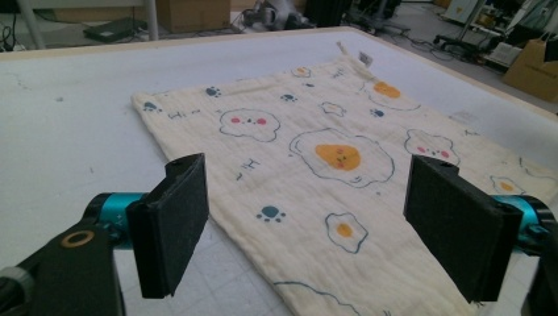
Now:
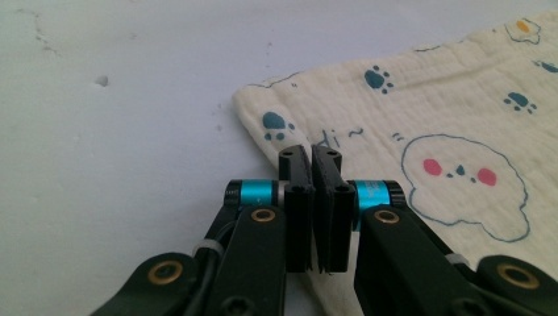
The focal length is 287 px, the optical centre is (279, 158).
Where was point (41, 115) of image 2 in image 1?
[25, 111]
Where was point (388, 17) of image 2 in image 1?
[226, 69]
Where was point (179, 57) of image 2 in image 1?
[103, 88]
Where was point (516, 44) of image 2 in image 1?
[296, 77]
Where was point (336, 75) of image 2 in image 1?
[190, 91]
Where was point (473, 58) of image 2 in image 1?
[269, 82]
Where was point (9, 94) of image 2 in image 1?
[5, 105]
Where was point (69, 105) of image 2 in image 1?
[40, 108]
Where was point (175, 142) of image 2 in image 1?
[100, 118]
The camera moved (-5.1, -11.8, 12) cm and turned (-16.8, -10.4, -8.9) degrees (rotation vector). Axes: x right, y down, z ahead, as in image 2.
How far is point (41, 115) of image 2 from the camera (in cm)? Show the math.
Match in image 1: (25, 111)
Lens distortion: small
Corrected for the turn = (25, 111) rotated by (16.8, 10.4, 8.9) degrees = (101, -5)
Disparity in y = -5 - 115 = -120 px
Pixels from centre = -5 - 158 = -163 px
Depth = (focal length · move down - pixels from centre · move ahead) / disparity = (287 · (-11.8) - (-163) · 12) / (-120) = (-3386.6 - (-1956)) / (-120) = -1430.6 / (-120) = 11.9 cm
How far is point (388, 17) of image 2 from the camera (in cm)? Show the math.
Match in image 1: (226, 69)
Lens distortion: small
Corrected for the turn = (226, 69) rotated by (16.8, 10.4, 8.9) degrees = (298, -38)
Disparity in x = 298 - 388 = -90 px
Pixels from centre = 298 - 279 = 19 px
Depth = (focal length · move right - pixels from centre · move ahead) / disparity = (287 · (-5.1) - 19 · 12) / (-90) = (-1463.7 - 228) / (-90) = -1691.7 / (-90) = 18.8 cm
